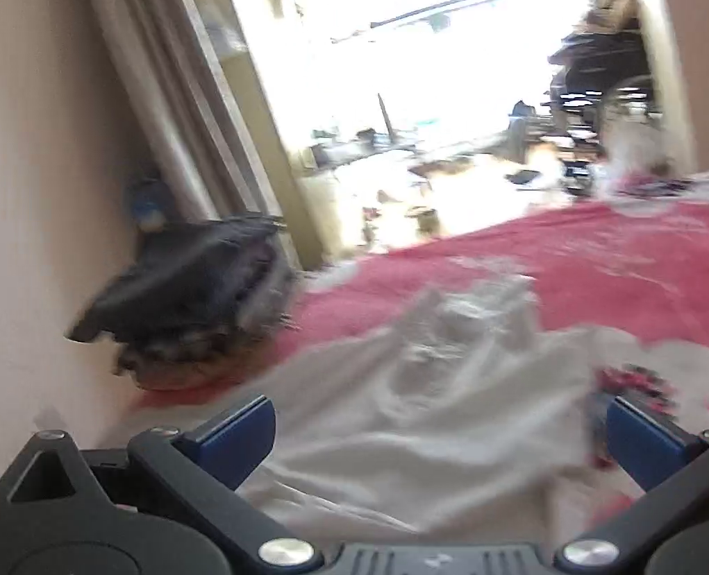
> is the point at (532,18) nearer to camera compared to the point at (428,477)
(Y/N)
N
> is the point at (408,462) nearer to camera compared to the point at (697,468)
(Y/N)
N
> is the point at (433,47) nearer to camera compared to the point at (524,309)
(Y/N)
N
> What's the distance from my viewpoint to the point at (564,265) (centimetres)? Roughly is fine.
61
